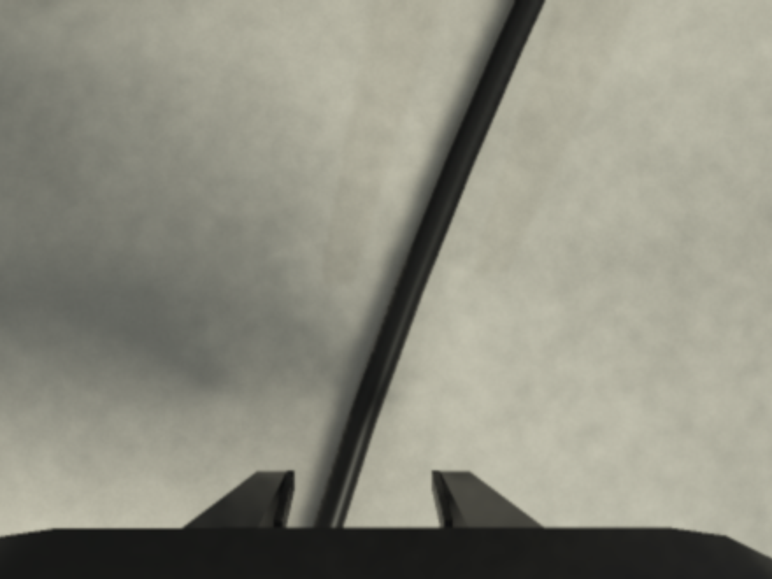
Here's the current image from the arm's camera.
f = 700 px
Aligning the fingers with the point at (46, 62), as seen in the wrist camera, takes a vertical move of 8.8 cm up.
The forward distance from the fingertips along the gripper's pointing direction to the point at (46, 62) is 4.2 cm.
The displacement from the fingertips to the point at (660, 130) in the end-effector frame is 7.3 cm right, 7.2 cm up and 4.4 cm forward.
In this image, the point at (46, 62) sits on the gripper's left.
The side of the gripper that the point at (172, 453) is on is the left.
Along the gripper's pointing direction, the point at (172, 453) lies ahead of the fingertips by 2.2 cm.
